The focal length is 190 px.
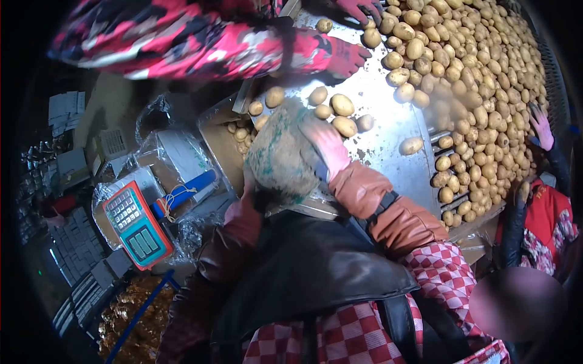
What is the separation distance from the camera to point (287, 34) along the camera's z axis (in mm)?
244

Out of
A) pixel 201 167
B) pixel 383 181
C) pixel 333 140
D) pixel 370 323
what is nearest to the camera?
pixel 370 323

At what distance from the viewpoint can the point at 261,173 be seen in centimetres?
36.8

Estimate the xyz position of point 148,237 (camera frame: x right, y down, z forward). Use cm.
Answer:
(-45.6, 16.4, 38.6)

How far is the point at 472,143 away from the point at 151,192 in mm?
1301

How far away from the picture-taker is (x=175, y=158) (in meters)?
0.725

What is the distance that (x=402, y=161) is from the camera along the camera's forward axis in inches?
18.54

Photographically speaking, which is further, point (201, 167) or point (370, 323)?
point (201, 167)

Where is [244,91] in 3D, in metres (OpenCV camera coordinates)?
(-0.143, -0.219, 0.396)

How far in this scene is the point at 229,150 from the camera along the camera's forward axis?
70.7 cm

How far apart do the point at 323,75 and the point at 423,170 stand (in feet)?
1.266

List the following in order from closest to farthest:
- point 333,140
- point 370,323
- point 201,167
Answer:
point 370,323 < point 333,140 < point 201,167

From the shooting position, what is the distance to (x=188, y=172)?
77.1 cm

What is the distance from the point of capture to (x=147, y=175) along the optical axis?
646mm

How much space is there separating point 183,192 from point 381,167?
0.692m

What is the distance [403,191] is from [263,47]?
20.02 inches

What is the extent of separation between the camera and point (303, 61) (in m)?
0.276

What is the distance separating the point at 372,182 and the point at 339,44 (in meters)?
0.294

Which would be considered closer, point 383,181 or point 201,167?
point 383,181

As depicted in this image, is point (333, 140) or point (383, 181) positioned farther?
point (333, 140)

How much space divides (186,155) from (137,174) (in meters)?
0.290

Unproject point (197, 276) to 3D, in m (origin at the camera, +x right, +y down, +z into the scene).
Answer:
(-0.215, 0.189, 0.296)

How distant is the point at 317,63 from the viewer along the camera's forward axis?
0.973ft
